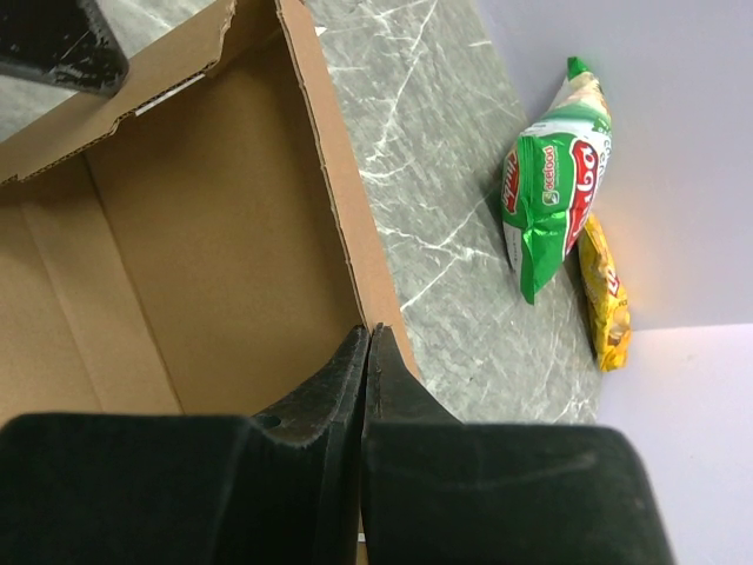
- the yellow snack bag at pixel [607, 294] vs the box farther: the yellow snack bag
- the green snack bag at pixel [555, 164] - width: 10 centimeters
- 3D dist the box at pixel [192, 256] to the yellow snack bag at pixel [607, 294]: 57 centimeters
